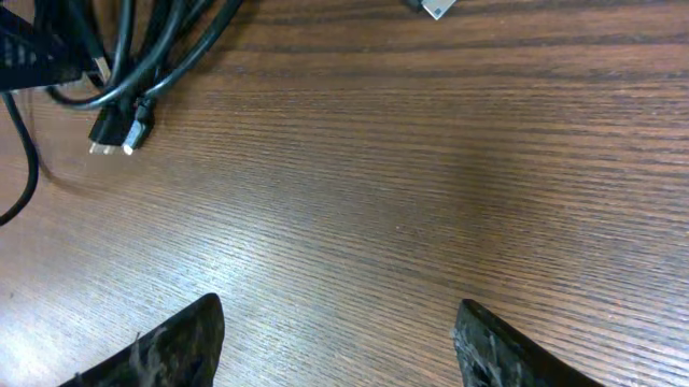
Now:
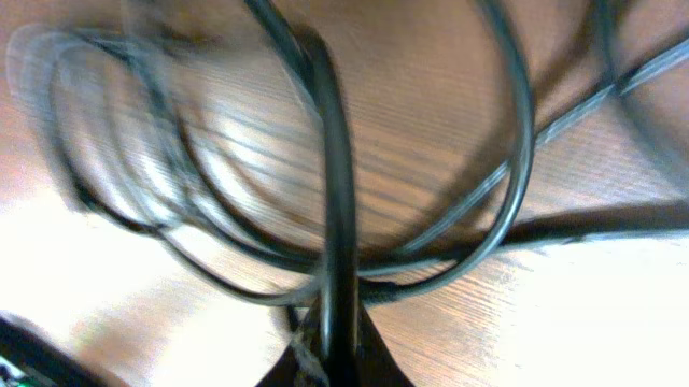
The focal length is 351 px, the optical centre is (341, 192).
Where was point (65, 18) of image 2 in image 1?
out of view
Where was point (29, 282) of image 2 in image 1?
[30, 318]
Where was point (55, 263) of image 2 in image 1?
[59, 283]
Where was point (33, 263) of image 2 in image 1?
[39, 290]
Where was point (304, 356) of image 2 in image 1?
on the gripper
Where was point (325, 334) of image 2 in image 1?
on the gripper
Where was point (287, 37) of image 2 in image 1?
out of view
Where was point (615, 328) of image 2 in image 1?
out of view
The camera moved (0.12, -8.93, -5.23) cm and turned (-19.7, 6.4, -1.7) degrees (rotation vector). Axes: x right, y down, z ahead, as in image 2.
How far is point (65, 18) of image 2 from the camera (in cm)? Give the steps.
In image 1: out of view, so can't triangulate
Depth by eye ~ 18.8 cm
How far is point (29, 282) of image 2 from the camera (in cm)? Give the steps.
In image 1: (30, 318)
Lens distortion: small
Corrected for the turn = (30, 318) rotated by (19.7, -6.4, 1.7) degrees = (-27, 189)
Shift in y = 189 - 282 = -93 px
Pixels from centre = 189 - 192 = -3 px
Depth = (focal length * move down - pixels from centre * move ahead) / shift = (351 * (-8.93) - (-3) * (-5.23)) / (-93) = (-3134.43 - 15.69) / (-93) = -3150.12 / (-93) = 33.9 cm
